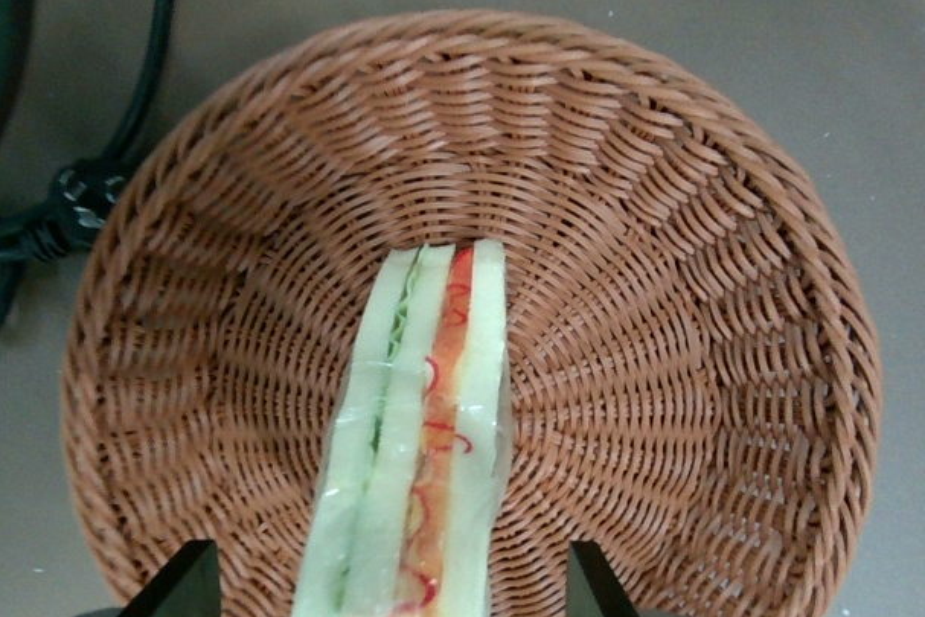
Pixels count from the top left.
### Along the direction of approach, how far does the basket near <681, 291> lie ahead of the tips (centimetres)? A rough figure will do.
9 cm

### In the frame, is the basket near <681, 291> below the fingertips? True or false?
false

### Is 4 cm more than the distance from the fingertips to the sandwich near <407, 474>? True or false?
true

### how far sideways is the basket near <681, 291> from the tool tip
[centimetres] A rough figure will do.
right 11 cm

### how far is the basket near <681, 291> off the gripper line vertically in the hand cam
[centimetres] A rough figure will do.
up 7 cm

